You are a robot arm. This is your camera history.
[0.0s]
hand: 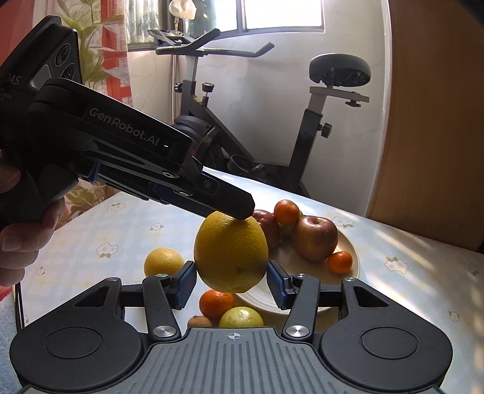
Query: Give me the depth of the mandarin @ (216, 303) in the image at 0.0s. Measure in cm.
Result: I'd estimate 23.0 cm.
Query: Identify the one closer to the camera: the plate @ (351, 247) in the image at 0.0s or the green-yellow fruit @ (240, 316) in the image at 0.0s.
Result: The green-yellow fruit is the nearer one.
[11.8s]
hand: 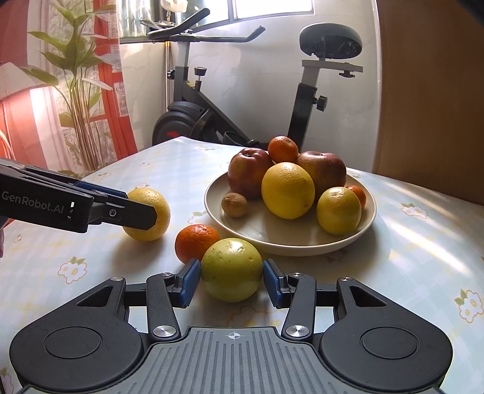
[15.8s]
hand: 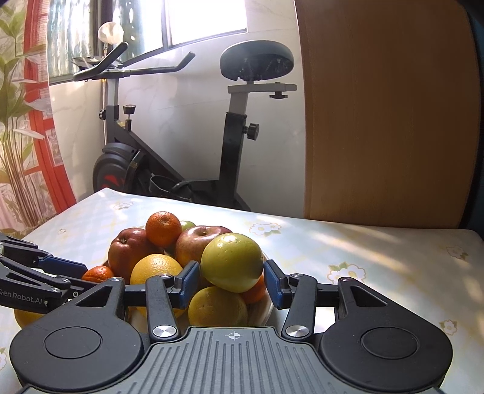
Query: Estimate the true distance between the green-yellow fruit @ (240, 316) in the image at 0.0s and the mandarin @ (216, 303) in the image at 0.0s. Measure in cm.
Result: Approximately 3.5 cm.
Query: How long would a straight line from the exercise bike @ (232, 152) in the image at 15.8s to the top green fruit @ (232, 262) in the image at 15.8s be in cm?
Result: Just about 62.0 cm.
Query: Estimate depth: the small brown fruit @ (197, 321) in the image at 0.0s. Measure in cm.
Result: Around 21.9 cm.
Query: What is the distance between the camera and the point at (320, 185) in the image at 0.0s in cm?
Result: Maybe 108.7 cm.
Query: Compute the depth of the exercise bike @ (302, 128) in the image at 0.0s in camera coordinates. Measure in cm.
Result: Its depth is about 72.7 cm.
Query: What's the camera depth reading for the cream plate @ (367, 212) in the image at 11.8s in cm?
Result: It's 21.2 cm away.
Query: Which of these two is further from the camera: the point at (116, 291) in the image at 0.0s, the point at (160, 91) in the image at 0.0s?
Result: The point at (160, 91) in the image at 0.0s is farther.
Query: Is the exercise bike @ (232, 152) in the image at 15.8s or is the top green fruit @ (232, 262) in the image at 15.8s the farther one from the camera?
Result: Looks like the exercise bike.
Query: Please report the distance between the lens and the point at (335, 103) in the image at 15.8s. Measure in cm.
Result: About 26.9 cm from the camera.
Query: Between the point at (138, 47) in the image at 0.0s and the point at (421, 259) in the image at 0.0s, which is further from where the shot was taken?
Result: Farther: the point at (138, 47) in the image at 0.0s
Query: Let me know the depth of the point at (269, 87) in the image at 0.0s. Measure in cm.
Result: About 98.7 cm from the camera.
